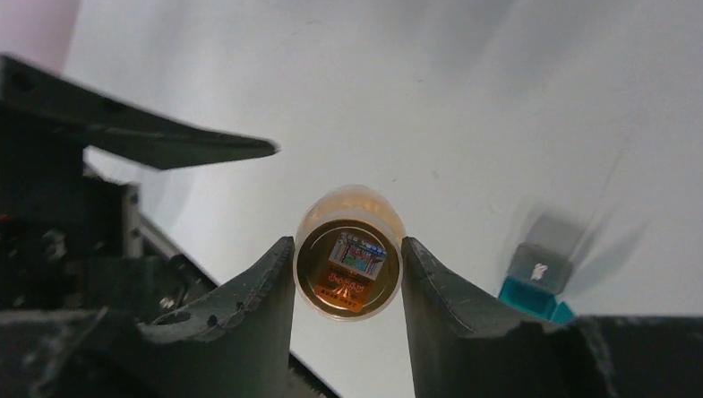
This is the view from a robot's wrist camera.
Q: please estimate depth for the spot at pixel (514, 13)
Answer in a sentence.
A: The distance from the camera to the spot at pixel (514, 13) is 0.296 m.
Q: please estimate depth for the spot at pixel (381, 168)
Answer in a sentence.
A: The distance from the camera to the spot at pixel (381, 168) is 0.354 m.
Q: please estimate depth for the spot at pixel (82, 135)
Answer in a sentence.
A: The distance from the camera to the spot at pixel (82, 135) is 0.170 m.
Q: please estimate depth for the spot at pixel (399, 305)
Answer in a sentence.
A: The distance from the camera to the spot at pixel (399, 305) is 0.357 m.
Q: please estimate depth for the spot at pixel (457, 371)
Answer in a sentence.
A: The distance from the camera to the spot at pixel (457, 371) is 0.072 m.
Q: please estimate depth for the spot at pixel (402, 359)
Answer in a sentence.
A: The distance from the camera to the spot at pixel (402, 359) is 0.360 m.
